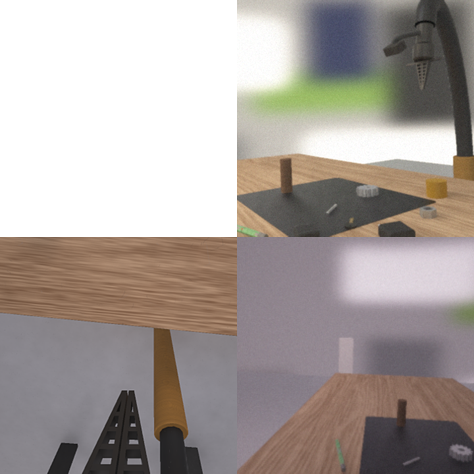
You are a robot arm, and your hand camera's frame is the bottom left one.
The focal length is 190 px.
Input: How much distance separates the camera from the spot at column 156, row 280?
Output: Depth: 32.1 cm.
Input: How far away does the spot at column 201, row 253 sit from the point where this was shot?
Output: I'd estimate 28.8 cm.
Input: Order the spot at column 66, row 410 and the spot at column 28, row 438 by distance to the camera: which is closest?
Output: It's the spot at column 66, row 410.
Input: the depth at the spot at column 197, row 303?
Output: Approximately 32.8 cm.
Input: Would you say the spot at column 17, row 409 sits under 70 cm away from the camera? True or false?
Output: False.
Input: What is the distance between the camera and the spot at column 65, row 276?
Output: Depth: 34.5 cm.
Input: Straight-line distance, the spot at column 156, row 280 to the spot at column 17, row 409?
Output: About 175.6 cm.
